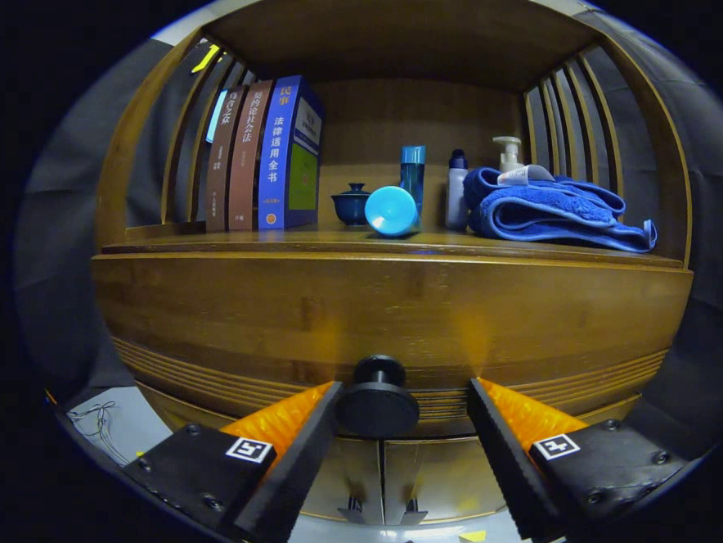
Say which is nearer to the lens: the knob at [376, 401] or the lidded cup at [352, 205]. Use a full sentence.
Of the lidded cup at [352, 205] and the knob at [376, 401], the one nearer the lens is the knob.

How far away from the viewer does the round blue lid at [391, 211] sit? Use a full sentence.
The distance between the lens and the round blue lid at [391, 211] is 0.165 m.

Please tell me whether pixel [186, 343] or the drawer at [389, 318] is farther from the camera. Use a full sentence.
Of the pair pixel [186, 343] and the drawer at [389, 318], the one farther out is pixel [186, 343].

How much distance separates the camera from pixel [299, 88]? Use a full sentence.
From the lens, pixel [299, 88] is about 0.286 m away.

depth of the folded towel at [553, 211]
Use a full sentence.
The z-distance from the camera to the folded towel at [553, 211] is 0.164 m.

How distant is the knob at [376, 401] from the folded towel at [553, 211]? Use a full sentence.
The folded towel at [553, 211] and the knob at [376, 401] sit about 0.196 m from each other.

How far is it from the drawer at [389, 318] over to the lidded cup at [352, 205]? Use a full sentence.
The lidded cup at [352, 205] lies at a distance from the drawer at [389, 318] of about 0.266 m.

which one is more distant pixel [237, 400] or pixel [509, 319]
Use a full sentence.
From the camera's viewpoint, the farther of pixel [237, 400] and pixel [509, 319] is pixel [237, 400].

